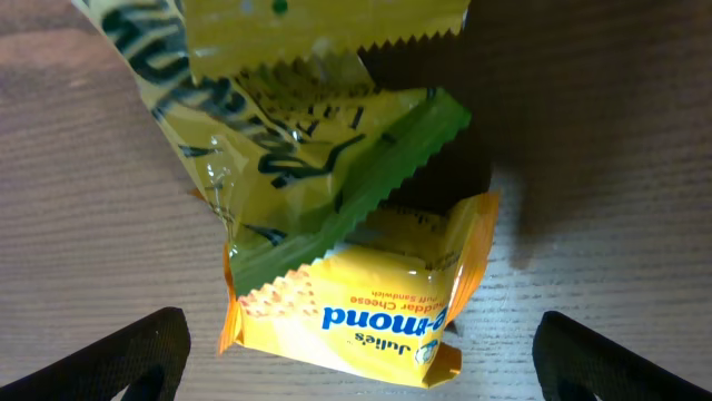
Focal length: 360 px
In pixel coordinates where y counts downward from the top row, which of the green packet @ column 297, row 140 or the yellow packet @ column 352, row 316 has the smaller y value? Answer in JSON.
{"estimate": "the green packet"}
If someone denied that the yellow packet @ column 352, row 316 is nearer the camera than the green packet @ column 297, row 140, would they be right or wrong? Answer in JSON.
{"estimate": "right"}
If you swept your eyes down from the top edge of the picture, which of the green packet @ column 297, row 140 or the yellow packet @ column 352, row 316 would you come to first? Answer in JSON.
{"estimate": "the green packet"}
